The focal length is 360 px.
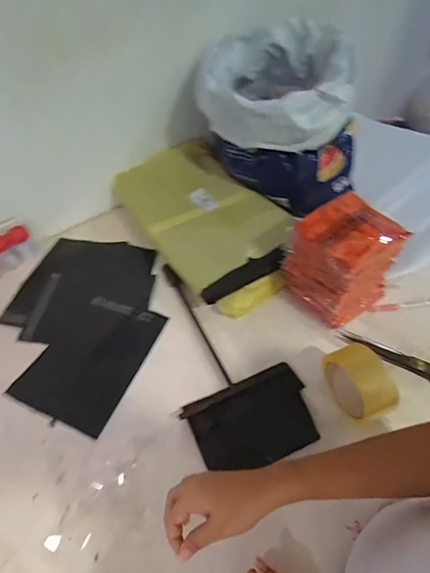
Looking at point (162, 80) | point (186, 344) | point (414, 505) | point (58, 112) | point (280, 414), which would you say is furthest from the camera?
point (58, 112)

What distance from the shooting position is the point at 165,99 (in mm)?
1129

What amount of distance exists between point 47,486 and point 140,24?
108.4 centimetres

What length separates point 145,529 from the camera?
0.46 m

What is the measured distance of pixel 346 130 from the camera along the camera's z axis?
28.50 inches

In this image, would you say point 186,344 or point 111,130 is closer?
point 186,344

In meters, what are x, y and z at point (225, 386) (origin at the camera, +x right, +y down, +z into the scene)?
(0.016, 0.156, 0.562)

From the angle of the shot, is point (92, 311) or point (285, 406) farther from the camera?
point (92, 311)

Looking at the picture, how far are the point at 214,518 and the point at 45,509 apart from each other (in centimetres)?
26.4

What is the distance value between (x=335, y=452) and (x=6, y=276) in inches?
26.65

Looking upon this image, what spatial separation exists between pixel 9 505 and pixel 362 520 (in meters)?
0.46

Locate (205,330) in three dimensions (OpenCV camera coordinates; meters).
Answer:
(-0.016, 0.078, 0.630)

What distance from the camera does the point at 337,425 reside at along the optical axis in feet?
1.65

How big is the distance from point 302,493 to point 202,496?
0.10 m

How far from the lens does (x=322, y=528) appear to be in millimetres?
445

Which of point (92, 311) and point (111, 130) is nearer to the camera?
point (92, 311)

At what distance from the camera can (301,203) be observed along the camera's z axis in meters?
0.75

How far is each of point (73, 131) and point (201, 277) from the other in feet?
2.90

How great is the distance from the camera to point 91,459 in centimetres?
50.8

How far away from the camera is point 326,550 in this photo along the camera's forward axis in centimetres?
43.3

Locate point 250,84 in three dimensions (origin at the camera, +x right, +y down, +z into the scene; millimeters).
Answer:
(76, -436, 775)

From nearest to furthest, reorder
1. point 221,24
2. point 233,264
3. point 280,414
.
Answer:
point 280,414
point 233,264
point 221,24

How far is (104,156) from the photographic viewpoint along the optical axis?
1.30m
